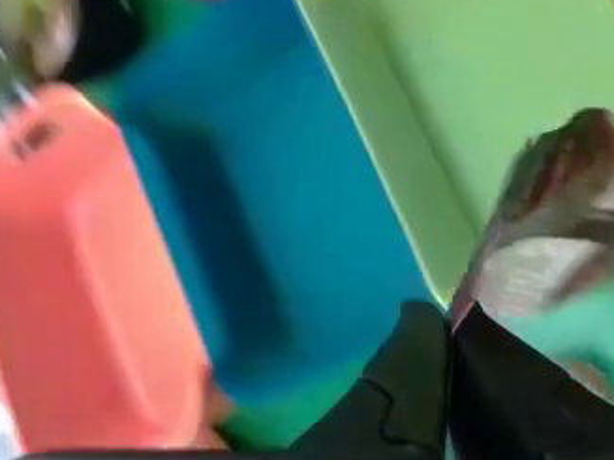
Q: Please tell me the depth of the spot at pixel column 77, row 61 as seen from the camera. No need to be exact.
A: 39 cm
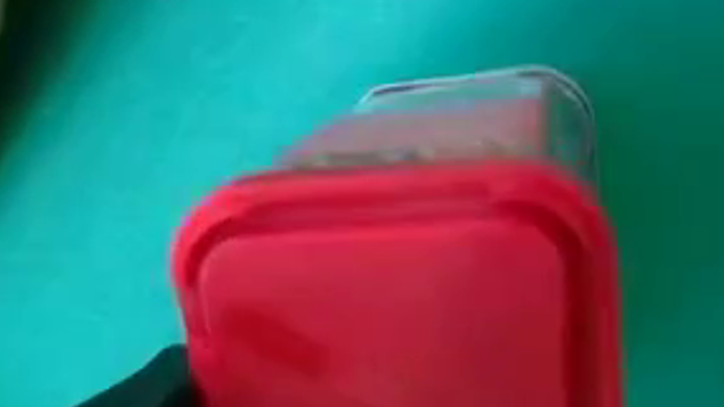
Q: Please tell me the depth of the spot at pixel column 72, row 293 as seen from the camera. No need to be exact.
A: 18 cm
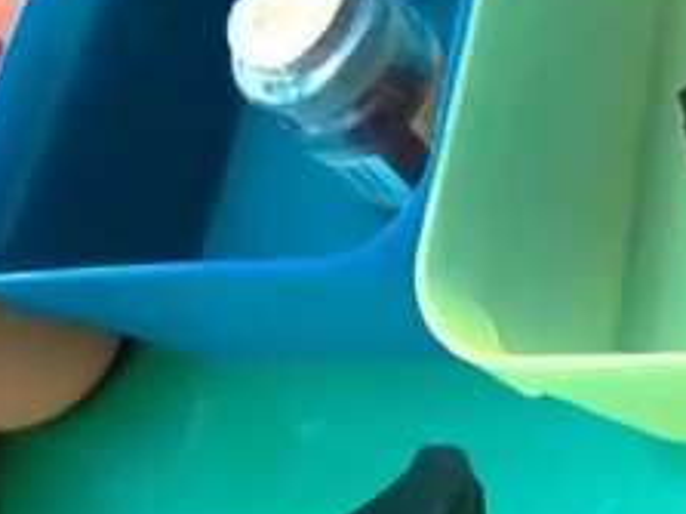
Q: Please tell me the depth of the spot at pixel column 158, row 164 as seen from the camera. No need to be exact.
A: 30 cm
